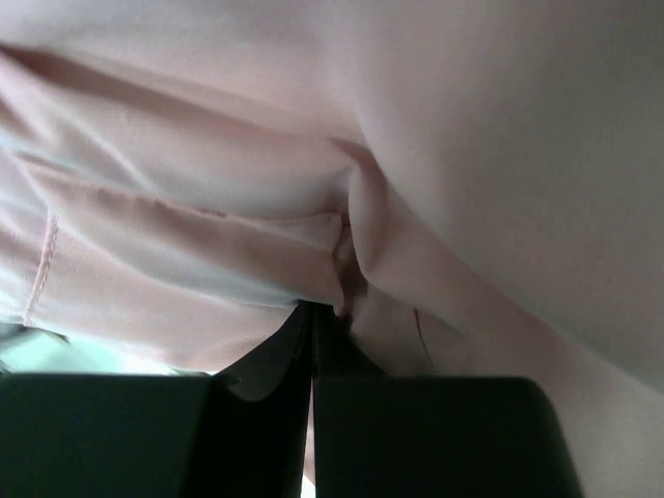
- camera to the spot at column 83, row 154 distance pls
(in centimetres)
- That's 11.7 cm.
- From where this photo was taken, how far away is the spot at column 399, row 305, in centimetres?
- Its depth is about 11.4 cm.
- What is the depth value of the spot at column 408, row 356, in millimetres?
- The depth is 114 mm.
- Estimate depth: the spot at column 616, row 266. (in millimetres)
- Somewhere near 86 mm.
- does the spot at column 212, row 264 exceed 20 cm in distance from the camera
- No.
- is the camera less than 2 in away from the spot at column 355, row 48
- No.
